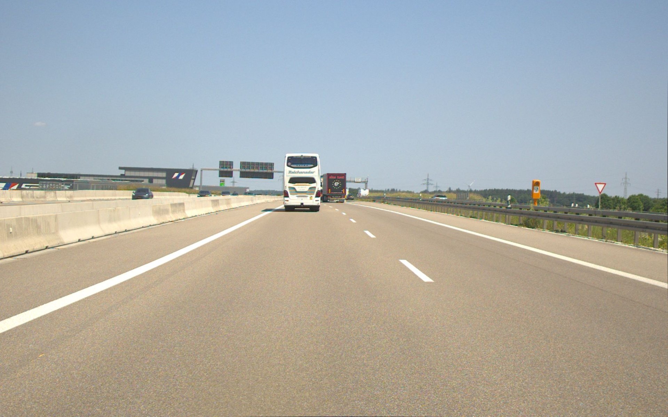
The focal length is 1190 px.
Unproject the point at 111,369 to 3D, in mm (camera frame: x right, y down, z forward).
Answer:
(-1850, 1379, 10028)

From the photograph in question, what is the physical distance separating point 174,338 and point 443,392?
3737mm

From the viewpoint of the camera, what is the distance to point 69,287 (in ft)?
59.3

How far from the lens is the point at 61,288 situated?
17.7m

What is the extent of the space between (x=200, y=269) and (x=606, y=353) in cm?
1199

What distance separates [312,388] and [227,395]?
703 millimetres

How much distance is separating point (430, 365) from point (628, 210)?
30.0 metres

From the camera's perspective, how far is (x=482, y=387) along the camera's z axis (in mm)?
9242

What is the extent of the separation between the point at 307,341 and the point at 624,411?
434 centimetres

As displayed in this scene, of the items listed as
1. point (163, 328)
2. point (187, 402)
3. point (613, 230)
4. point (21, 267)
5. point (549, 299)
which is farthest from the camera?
point (613, 230)

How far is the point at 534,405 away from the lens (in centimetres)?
850

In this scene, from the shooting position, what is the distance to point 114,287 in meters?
18.0

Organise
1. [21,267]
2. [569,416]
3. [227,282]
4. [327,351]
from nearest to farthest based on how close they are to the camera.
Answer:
[569,416] → [327,351] → [227,282] → [21,267]

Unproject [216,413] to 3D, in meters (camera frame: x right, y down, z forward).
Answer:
(-0.79, 1.42, 8.15)

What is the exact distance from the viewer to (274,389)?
9.11 meters

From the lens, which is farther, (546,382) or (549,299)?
(549,299)

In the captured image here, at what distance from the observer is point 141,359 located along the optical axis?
34.7 feet

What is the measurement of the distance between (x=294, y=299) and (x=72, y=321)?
3.90 meters

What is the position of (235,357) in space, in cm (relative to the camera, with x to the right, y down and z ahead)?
(-88, 138, 1081)

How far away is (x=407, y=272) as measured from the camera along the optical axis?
71.0 feet

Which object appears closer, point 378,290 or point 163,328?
point 163,328

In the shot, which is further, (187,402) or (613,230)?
(613,230)

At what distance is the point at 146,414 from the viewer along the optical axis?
315 inches
